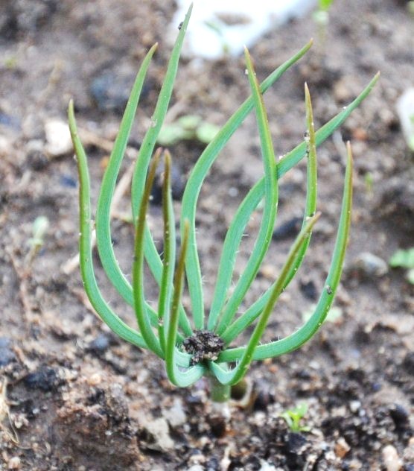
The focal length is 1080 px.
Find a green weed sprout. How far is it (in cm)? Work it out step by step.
Location: (170, 270)
Endpoints: (185, 386), (190, 7)
Apparent span = sqrt((190 - 185)^2 + (386 - 7)^2) = 379 px
True span: about 4.4 cm
Distance from the camera = focal length * true span / apparent span = 1080 * 4.4 / 379 = 12.5 cm
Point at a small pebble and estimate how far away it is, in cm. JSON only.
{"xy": [174, 184], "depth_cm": 16.4}
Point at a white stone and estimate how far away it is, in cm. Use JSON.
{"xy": [57, 138], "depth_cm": 16.8}
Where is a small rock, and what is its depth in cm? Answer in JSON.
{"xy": [113, 90], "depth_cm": 17.4}
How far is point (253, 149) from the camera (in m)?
0.171
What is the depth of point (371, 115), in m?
0.175
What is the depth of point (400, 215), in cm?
16.4
